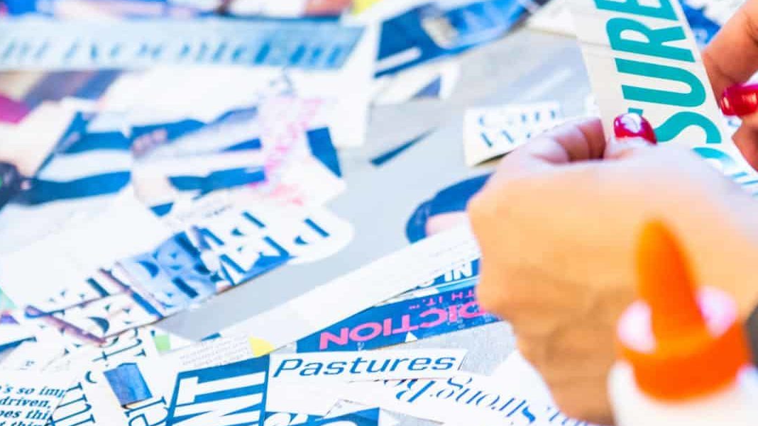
Input: Which is closer to where the photo was taken from, the surface at (249, 318) or the surface at (664, 314)?
Output: surface at (664, 314)
Input: Which has the larger depth value, the surface at (454, 346) or the orange glue cap?
Output: surface at (454, 346)
Input: Tell me the distance from the viewpoint to the surface at (738, 267). Use m. Number only.
Output: 0.360
Input: dist the orange glue cap located at (678, 325) to the surface at (664, 314)? Use m. Number only.
Output: 0.003
Input: Between the surface at (738, 267) and the surface at (454, 346), how far is it? Use m. Number only.
Output: 0.150
